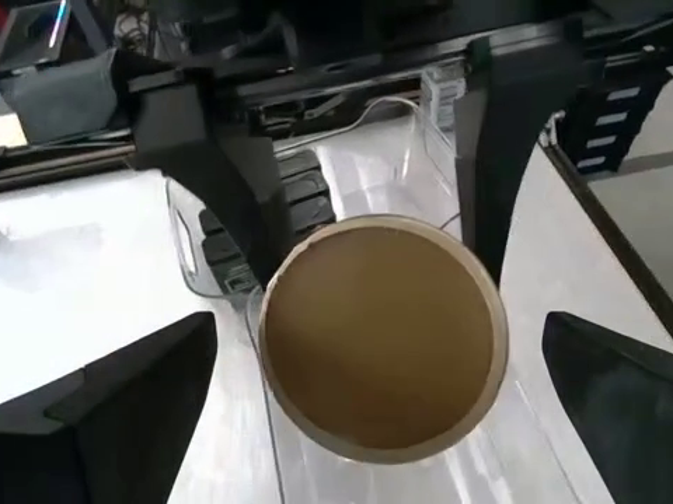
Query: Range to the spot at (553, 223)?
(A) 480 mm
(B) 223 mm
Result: A
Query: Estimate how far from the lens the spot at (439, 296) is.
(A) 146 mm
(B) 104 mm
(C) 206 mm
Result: B
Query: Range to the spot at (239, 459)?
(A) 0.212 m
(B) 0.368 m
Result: B
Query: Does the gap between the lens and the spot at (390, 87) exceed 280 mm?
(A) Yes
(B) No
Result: A
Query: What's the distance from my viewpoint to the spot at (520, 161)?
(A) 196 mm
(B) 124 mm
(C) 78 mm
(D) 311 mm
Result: B
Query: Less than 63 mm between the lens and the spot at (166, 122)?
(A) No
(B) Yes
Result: A
